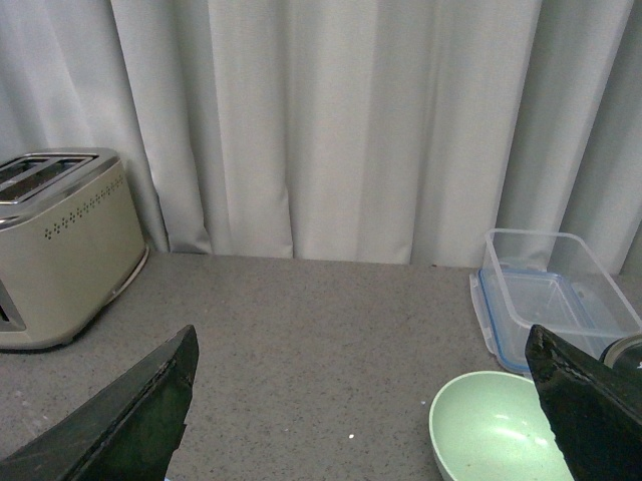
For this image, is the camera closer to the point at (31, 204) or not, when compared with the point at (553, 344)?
No
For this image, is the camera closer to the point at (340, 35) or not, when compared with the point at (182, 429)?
No
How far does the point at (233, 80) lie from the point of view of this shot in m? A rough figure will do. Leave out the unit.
0.52
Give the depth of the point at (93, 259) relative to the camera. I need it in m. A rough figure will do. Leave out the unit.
0.52
